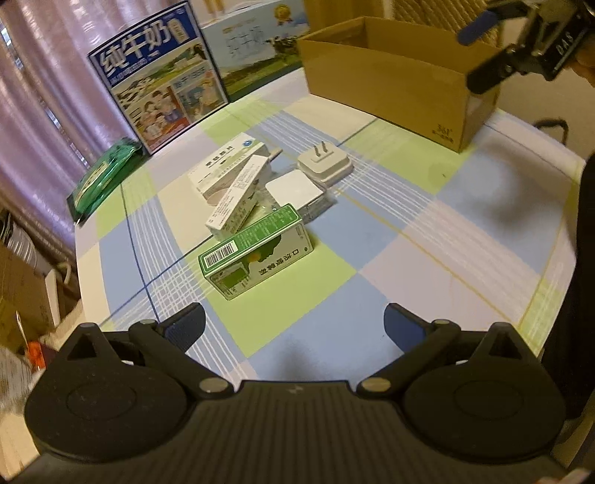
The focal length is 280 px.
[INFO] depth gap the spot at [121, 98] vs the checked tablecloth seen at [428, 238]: 0.119 meters
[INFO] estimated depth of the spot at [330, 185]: 0.367 meters
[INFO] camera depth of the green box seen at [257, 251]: 0.277 meters
